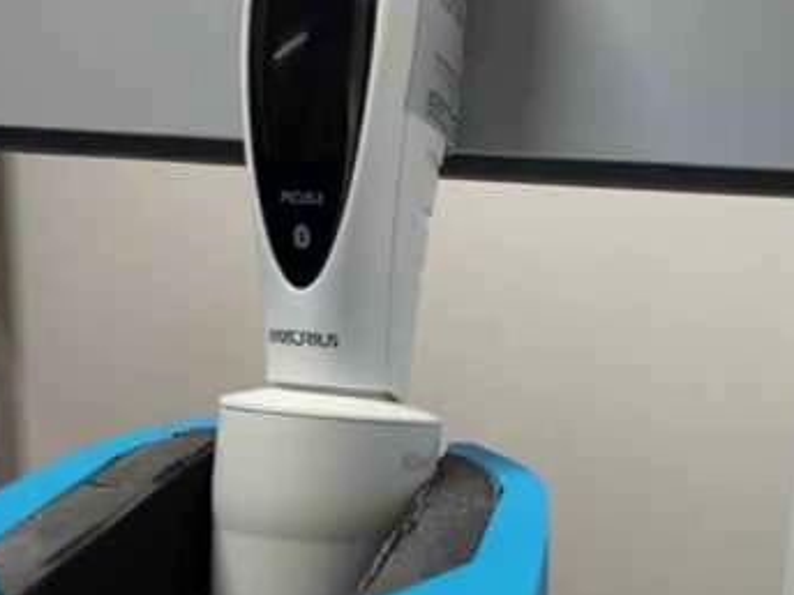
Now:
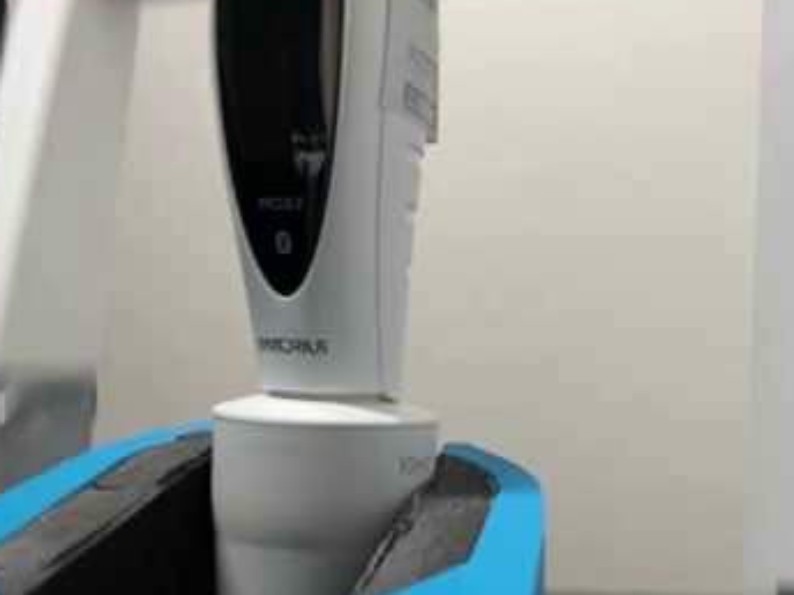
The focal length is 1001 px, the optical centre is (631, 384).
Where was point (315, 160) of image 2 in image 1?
moved
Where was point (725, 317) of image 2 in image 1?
[783, 330]
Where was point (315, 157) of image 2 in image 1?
moved
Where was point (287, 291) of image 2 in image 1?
moved
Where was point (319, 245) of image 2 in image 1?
moved
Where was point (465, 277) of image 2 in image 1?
[496, 264]
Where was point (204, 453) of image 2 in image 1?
on the gripper
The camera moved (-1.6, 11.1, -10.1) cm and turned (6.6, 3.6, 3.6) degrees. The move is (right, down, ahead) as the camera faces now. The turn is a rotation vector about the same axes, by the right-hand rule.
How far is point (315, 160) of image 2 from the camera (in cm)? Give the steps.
Same point in image 1: it moved, so can't triangulate
Depth by eye ≈ 11.5 cm
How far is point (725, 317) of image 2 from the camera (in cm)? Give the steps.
Same point in image 1: (783, 330)
Lens distortion: small
With the camera's turn undone = (783, 330) rotated by (-6.6, -3.6, -3.6) degrees = (719, 438)
Parallax in y = 438 − 317 = 121 px
Pixels from centre = 438 − 384 = 54 px
Depth = (focal length × move down − pixels from centre × move ahead) / parallax = (1001 × 11.1 − 54 × (-10.1)) / 121 = (11111.1 − (-545.4)) / 121 = 11656.5 / 121 = 96.3 cm
